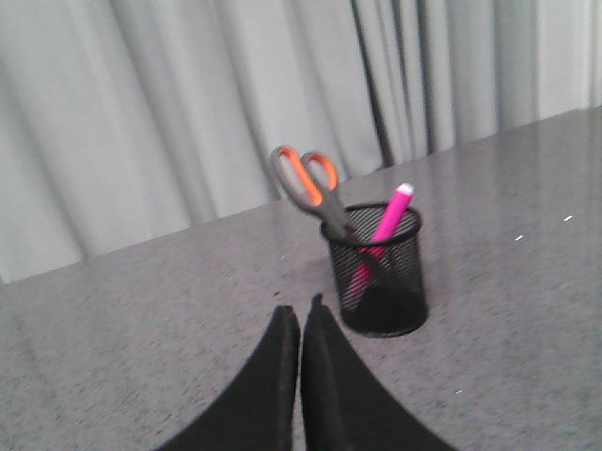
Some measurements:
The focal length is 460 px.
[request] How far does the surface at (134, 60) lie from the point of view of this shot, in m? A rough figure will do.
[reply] 0.64 m
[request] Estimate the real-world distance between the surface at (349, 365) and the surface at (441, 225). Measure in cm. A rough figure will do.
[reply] 53 cm
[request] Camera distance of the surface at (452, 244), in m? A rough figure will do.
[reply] 0.54 m
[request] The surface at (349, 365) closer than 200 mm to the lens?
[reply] Yes
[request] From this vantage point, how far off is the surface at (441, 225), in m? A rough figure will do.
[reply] 0.59 m
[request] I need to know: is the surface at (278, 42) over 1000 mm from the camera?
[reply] No
